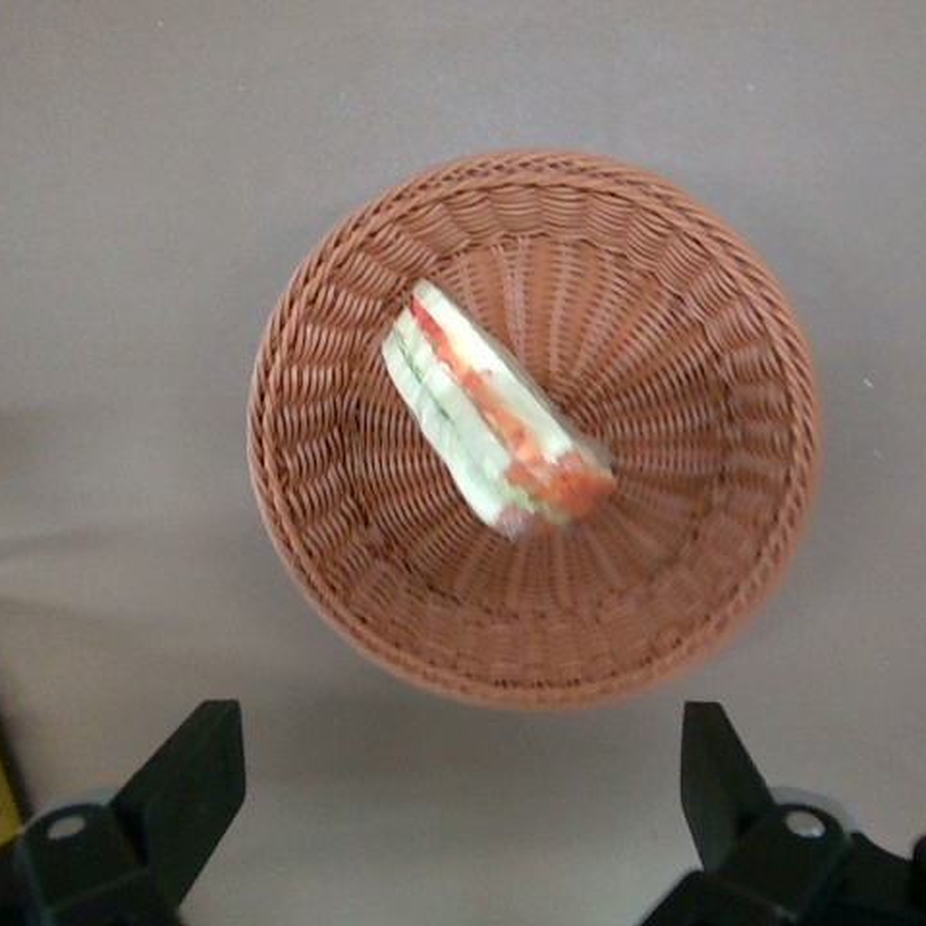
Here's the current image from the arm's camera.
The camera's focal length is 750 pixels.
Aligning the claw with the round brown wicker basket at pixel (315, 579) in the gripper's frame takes 100 millimetres to the left and 45 millimetres down.
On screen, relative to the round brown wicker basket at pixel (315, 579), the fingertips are lower.
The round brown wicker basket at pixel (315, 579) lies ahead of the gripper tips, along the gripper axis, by 238 millimetres.
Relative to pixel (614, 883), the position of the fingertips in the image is higher.
